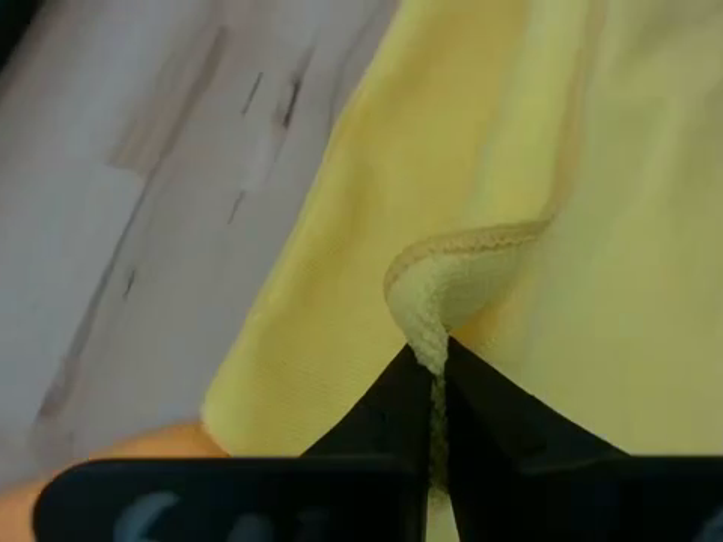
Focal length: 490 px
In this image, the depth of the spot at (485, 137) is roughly 22.5 cm.
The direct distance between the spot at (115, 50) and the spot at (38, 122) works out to 5.1 cm.
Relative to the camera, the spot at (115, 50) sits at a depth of 24.8 cm.
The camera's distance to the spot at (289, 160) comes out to 22.7 cm.
